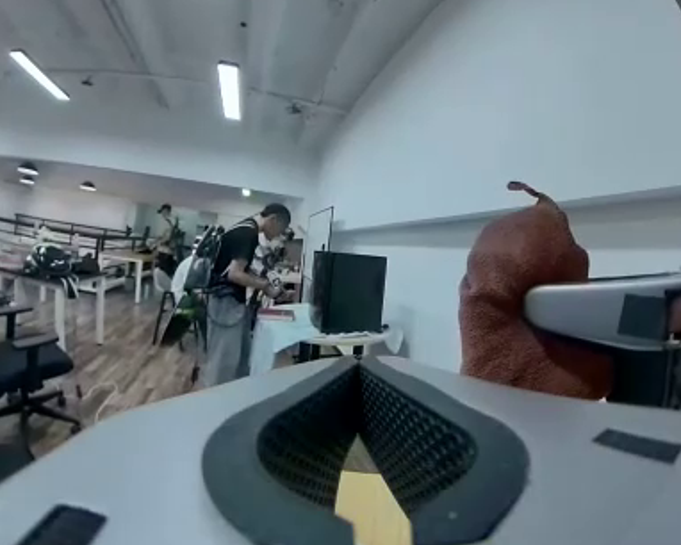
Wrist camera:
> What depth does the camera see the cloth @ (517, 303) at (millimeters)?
146mm.
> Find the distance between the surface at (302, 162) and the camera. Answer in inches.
181.8in.
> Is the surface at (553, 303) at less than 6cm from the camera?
No.
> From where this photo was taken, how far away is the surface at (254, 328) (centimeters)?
188.6cm.
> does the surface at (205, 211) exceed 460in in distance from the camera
No.
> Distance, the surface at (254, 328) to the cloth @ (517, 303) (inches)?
75.5in.
